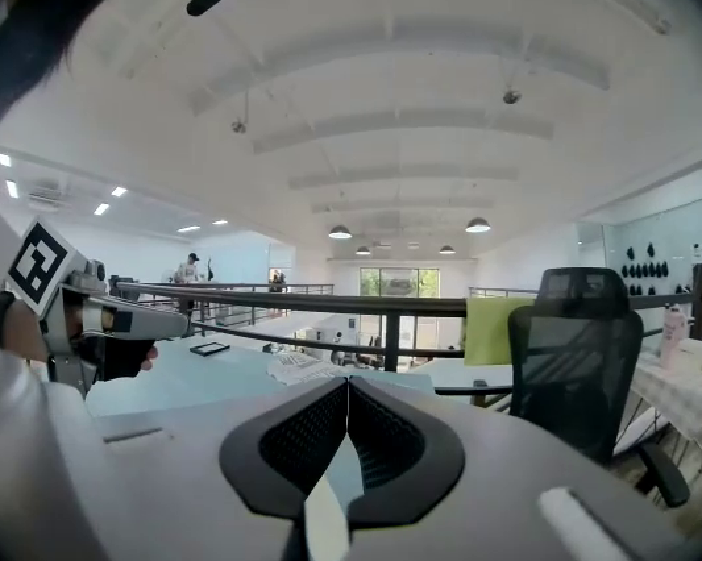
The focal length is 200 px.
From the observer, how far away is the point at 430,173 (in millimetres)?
3895

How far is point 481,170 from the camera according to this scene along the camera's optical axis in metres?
3.553

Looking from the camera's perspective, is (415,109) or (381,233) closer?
(415,109)

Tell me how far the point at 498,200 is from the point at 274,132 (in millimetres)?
5366

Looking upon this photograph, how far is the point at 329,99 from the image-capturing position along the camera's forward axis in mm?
2361

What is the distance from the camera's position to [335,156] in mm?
3763

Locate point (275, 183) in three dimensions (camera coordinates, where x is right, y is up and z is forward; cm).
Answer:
(-177.9, 230.1, 429.0)

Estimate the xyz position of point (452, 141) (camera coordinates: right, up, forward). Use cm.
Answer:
(187.2, 256.5, 300.3)

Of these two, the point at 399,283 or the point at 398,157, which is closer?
the point at 398,157

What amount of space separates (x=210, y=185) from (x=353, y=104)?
2.699m

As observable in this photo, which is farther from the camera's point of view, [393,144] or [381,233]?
[381,233]

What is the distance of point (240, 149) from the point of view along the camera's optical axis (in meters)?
3.093

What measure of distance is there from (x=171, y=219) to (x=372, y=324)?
7229 millimetres

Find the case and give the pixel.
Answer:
(325, 532)

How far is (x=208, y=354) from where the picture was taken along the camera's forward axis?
0.711 metres

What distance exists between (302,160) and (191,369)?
4378 millimetres

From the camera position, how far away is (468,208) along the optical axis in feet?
15.871

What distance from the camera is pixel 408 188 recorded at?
464.3 cm
